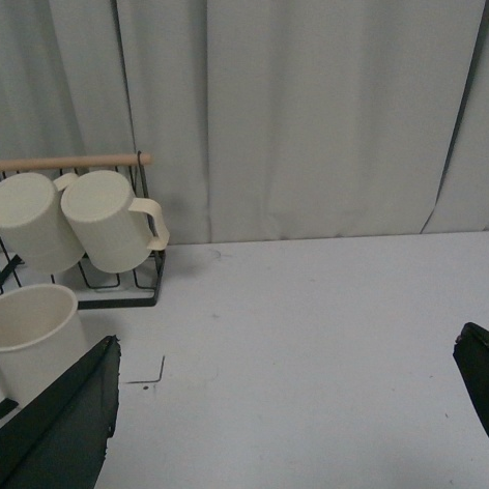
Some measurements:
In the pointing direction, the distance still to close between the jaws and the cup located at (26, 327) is 25.0 cm.
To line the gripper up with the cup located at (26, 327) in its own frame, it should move 22.9 cm to the left and 21.9 cm down.
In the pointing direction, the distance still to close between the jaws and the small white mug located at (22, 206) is 31.2 cm.
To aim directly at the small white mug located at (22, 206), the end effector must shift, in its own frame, down.
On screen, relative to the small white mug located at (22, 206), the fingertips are lower.
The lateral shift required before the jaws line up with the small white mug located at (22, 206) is 23.3 cm to the left.
